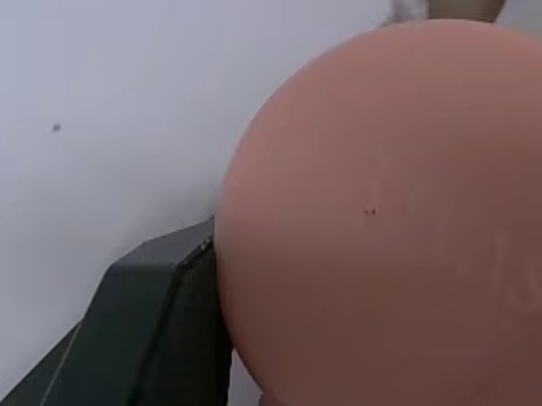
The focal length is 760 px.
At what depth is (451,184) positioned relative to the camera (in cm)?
8.4

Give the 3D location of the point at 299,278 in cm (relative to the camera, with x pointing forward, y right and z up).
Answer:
(8.5, 0.3, -0.8)

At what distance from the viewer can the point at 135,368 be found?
0.067m

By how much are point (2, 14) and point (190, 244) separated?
0.270 ft

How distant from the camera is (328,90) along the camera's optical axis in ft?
0.294

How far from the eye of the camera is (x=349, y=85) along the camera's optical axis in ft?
0.293

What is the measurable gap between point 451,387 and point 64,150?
7.4 cm

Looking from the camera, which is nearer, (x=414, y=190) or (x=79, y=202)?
(x=414, y=190)

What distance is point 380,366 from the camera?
0.081m

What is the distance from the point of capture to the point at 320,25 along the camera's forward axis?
0.135 metres

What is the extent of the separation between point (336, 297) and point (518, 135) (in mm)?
28

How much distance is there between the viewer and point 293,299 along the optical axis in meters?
0.084

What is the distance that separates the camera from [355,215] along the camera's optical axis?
85 mm

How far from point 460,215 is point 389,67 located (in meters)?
0.020

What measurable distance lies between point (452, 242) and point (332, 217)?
0.014 metres

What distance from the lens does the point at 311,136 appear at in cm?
8.8

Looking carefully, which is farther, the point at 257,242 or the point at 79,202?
the point at 79,202

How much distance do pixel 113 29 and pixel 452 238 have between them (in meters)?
0.084

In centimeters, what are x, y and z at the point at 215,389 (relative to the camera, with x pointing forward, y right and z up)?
(9.0, -0.6, -2.1)

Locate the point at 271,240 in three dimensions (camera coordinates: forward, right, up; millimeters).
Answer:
(86, 0, -4)
